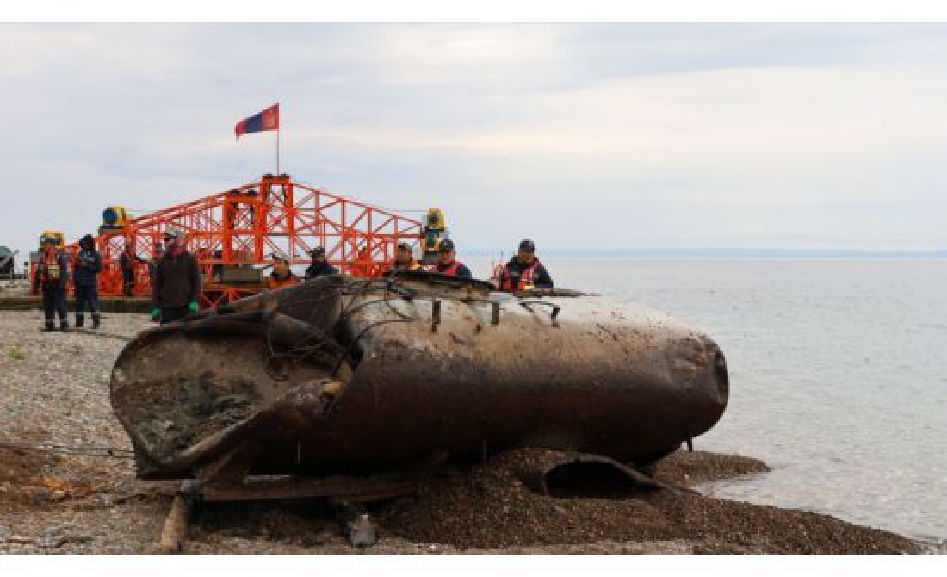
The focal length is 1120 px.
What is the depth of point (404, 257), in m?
11.38
